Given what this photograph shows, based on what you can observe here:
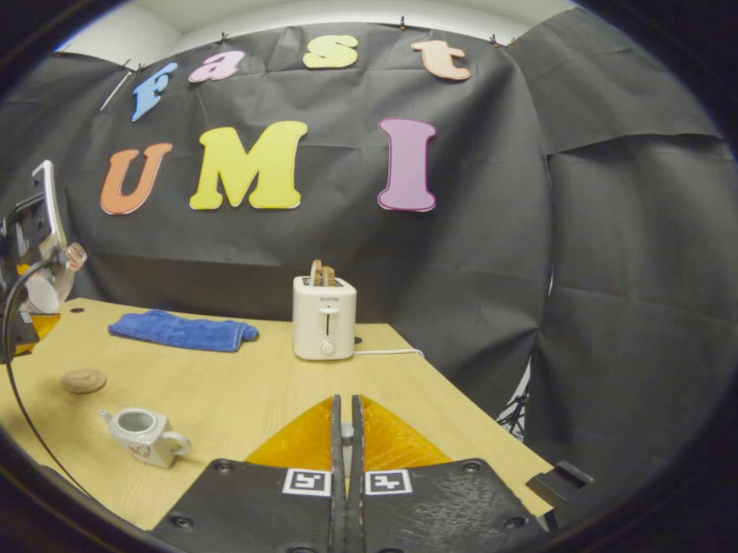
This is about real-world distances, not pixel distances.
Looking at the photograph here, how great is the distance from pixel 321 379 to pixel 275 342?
21.1 centimetres

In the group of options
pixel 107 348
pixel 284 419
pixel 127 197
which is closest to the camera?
pixel 284 419

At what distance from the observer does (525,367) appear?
28.29 inches

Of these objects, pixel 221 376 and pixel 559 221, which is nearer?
pixel 221 376

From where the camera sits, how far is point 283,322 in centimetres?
75.9

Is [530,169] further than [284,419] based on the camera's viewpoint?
Yes

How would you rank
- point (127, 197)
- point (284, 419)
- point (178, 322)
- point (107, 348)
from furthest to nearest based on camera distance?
point (127, 197) > point (178, 322) > point (107, 348) > point (284, 419)

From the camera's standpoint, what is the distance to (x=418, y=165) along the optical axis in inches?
26.53

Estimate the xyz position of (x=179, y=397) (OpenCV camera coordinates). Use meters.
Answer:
(-0.270, 0.195, 0.299)

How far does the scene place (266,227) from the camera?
69.6 cm

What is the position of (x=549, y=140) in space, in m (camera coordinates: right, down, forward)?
(0.500, -0.424, 0.562)

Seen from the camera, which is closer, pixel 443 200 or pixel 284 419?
pixel 284 419

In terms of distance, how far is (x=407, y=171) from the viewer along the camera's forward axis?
26.64 inches

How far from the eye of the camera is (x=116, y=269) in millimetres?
632

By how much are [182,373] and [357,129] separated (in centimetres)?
76.8

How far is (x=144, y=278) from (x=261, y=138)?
593 mm

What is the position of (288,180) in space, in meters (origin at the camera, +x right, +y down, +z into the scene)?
(-0.206, -0.292, 0.684)

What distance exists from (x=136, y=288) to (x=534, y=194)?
3.957 feet

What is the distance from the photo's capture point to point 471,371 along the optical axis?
757mm

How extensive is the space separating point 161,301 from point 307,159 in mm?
644

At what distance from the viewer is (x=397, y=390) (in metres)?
0.418

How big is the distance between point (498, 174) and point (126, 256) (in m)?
1.124

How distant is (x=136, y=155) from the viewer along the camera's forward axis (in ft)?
2.026
